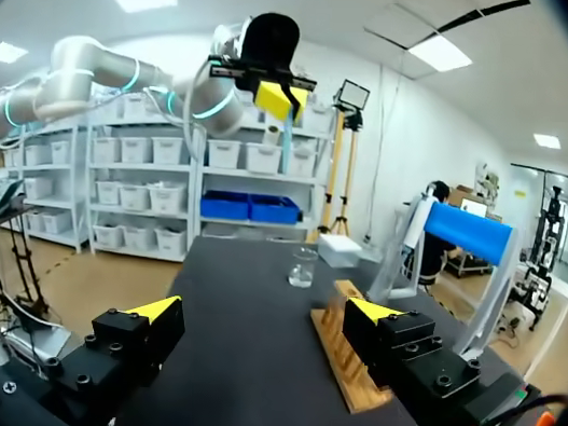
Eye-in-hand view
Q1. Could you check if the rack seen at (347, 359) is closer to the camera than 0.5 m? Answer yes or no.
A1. yes

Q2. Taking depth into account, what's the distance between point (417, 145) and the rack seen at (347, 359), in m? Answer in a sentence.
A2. distance from point (417, 145) to the rack seen at (347, 359) is roughly 3.3 m

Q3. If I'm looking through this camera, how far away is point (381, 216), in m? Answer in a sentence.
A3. From the viewpoint of this photo, point (381, 216) is 2.8 m away.

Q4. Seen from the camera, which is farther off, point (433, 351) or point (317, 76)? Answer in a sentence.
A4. Given point (433, 351) and point (317, 76), the farther one from the lens is point (317, 76).

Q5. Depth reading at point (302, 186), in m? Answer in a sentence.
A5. Along the camera's viewing axis, point (302, 186) is 2.5 m out.

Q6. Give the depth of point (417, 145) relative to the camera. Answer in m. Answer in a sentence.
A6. The estimated depth of point (417, 145) from the camera is 2.7 m.

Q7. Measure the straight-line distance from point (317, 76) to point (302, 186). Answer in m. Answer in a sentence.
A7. As the crow flies, point (317, 76) to point (302, 186) is 1.3 m.

